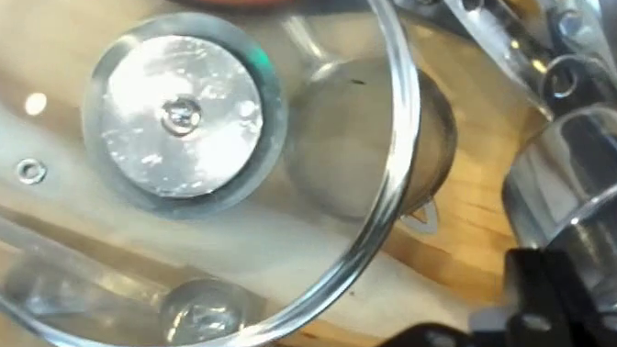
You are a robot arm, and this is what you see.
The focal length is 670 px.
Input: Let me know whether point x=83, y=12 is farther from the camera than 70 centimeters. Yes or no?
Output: no
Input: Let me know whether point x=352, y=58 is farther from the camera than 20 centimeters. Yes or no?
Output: yes
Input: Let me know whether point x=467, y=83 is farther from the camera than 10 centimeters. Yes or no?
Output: yes
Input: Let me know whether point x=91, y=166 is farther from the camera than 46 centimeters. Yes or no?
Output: no
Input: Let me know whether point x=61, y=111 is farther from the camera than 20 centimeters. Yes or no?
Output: yes
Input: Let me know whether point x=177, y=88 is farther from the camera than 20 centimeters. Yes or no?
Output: yes
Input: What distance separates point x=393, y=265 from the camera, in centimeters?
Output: 29.7
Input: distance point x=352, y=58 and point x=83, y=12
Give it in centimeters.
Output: 10.4
